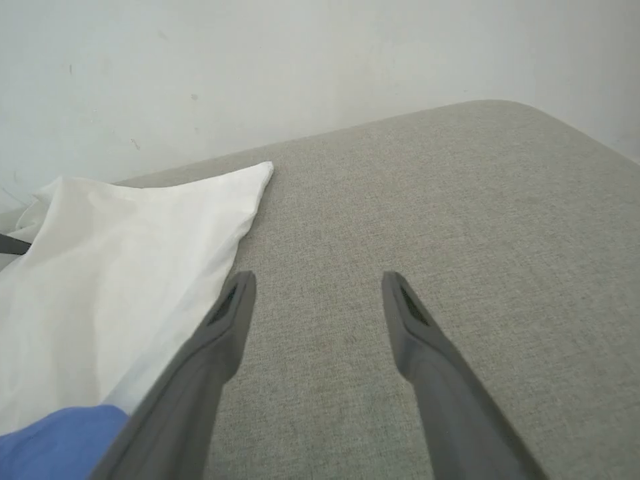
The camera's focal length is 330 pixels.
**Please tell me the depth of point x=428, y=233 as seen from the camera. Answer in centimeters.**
The depth is 23.5 centimeters.

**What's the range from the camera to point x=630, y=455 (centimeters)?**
13.0 centimeters.

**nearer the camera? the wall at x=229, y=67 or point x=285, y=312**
I'd say point x=285, y=312.

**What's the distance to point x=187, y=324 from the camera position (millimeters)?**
Point x=187, y=324 sits about 193 millimeters away.

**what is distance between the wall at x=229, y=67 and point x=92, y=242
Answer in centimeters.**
Roughly 33.3 centimeters in a straight line.

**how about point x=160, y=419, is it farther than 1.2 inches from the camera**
yes

